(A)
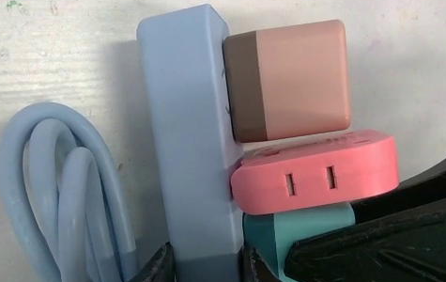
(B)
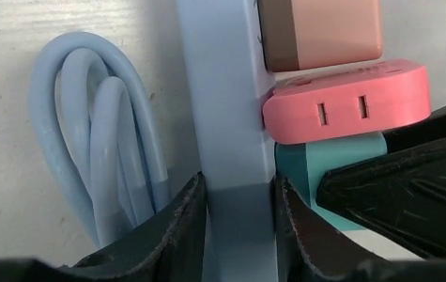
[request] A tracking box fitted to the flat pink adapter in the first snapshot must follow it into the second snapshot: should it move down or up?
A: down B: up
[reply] B
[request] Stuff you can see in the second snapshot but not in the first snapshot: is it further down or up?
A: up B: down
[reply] B
